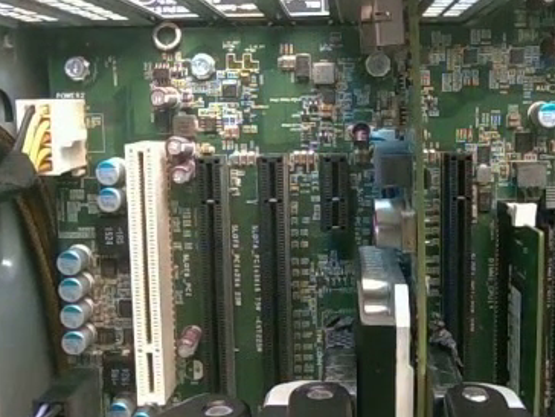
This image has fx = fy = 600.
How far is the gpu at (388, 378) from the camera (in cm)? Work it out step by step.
Real span ≈ 1.2 cm
Edge pixels: (357, 379), (414, 378)
Span in the image = √((414 - 357)² + (379 - 378)²) = 57 px
Distance from the camera = focal length · real span / span in the image = 600 · 1.2 / 57 = 12.6 cm
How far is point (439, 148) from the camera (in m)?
0.204
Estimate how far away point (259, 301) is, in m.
0.207
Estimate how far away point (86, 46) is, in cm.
19.8
